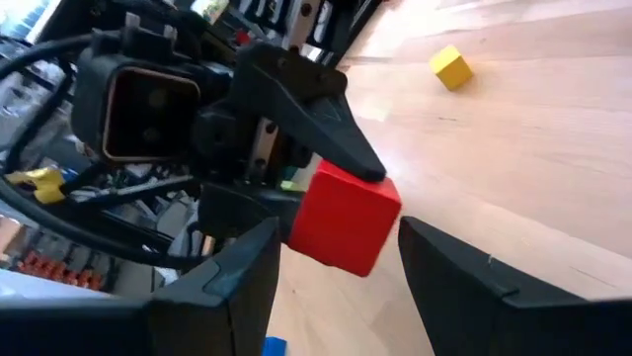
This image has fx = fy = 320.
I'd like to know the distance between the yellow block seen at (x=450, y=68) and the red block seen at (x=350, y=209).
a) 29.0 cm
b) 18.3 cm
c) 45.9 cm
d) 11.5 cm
a

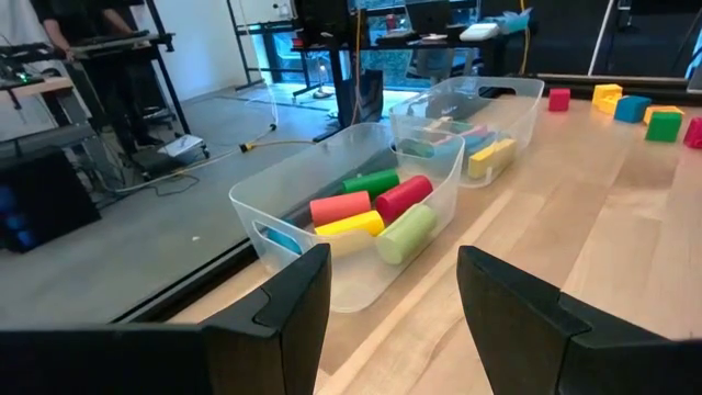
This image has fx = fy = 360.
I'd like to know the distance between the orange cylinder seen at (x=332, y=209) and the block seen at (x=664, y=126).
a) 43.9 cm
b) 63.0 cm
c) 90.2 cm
a

